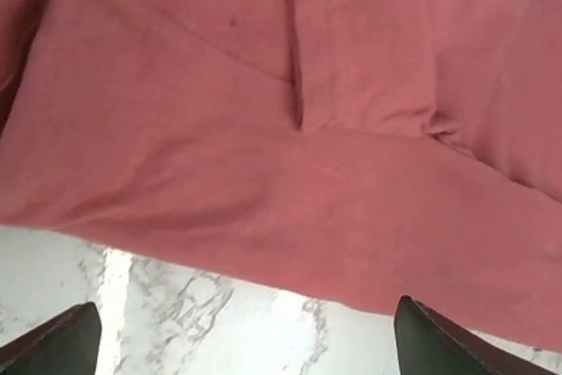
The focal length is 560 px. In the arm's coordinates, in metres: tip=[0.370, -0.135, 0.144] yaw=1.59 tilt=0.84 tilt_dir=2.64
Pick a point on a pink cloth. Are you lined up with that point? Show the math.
Pink cloth: at (318, 100)
Spot straight below the gripper: (116, 245)
Offset right in the image ≈ 0.103 m
Offset up in the image ≈ 0.067 m
Image right, in the arm's axes = (cos(yaw), sin(yaw)) = (cos(1.59), sin(1.59)) = (-0.019, 1.000)
Image up, in the arm's axes = (-sin(yaw), cos(yaw)) = (-1.000, -0.019)
Move = offset right × image right + offset up × image up = 0.103 × (-0.019, 1.000) + 0.067 × (-1.000, -0.019) = (-0.069, 0.102) m
Target = tip + move = (0.370, -0.135) + (-0.069, 0.102) = (0.301, -0.033) m
Distance to move = √((-0.069)² + 0.102²) = 0.123 m
Lined up (within 0.02 m)? 0.123 ≥ 0.02, so no
